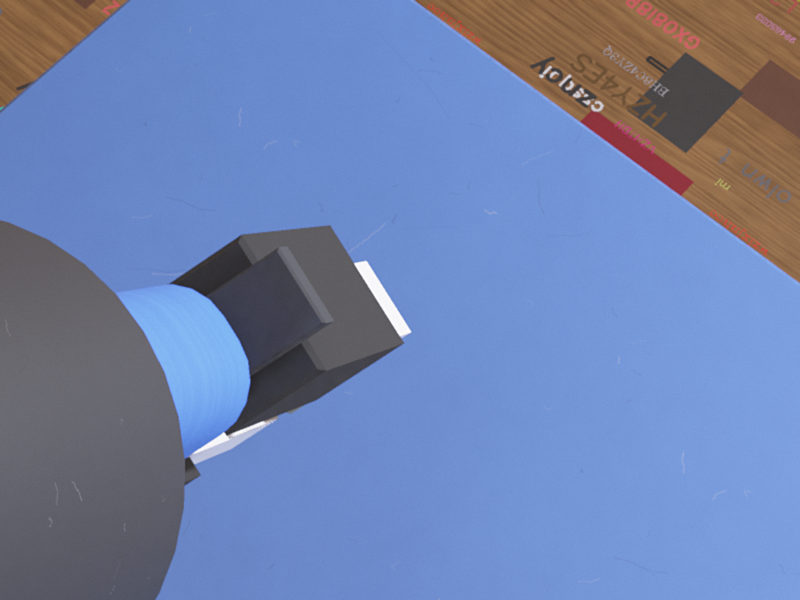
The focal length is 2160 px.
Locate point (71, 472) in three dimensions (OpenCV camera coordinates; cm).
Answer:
(-4.0, 2.1, 26.4)

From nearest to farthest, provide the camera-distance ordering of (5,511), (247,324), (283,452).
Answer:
(5,511)
(247,324)
(283,452)

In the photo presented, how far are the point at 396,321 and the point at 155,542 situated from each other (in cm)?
19.0

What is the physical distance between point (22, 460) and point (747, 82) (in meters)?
1.58

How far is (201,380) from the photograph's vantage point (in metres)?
0.34

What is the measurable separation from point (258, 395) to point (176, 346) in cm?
4.1

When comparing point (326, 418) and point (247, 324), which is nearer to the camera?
point (247, 324)

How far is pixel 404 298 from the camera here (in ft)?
2.13

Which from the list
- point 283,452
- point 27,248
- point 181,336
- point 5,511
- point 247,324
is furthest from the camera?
point 283,452

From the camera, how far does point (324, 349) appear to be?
14.88 inches

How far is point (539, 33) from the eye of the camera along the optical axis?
180.6cm

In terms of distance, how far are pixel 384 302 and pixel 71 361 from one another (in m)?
0.21

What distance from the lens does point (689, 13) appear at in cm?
181.8

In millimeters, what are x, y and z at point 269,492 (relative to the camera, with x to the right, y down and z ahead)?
(-37, 55, 619)

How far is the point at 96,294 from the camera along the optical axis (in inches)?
11.72

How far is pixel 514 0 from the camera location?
1821 mm

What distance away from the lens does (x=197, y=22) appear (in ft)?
2.28

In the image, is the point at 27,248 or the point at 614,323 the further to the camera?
the point at 614,323

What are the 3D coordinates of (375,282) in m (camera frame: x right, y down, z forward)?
(-0.005, -0.004, 0.483)

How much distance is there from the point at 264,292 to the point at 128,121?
1.053 ft

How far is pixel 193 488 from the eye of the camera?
0.62m

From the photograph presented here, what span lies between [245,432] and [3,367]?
0.717 ft

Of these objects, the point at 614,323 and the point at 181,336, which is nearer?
the point at 181,336
